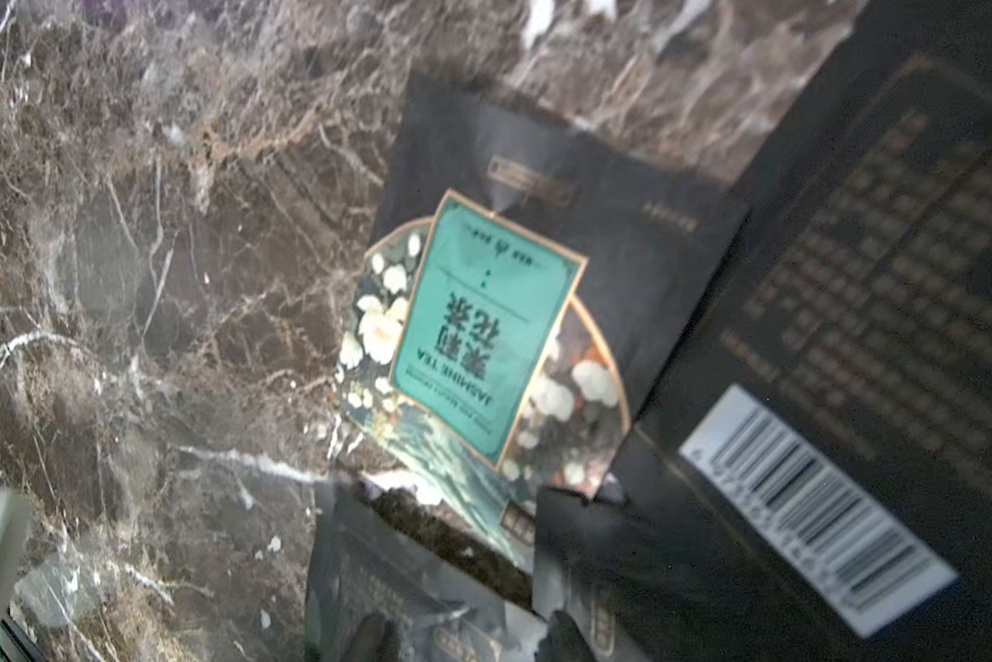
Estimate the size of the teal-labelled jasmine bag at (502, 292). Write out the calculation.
True size ≈ 8.8 cm
Edge pixels: (412, 470), (583, 134)
Size in the image = √((583 - 412)² + (470 - 134)²) = 377 px
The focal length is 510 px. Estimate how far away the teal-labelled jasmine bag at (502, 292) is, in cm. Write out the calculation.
Depth = focal length · true size / size in the image = 510 · 8.8 / 377 = 11.9 cm
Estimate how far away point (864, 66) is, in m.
0.078
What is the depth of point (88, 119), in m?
0.227
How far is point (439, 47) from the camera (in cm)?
12.1
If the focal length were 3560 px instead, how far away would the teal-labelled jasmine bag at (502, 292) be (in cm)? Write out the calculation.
Depth = focal length · true size / size in the image = 3560 · 8.8 / 377 = 83.1 cm
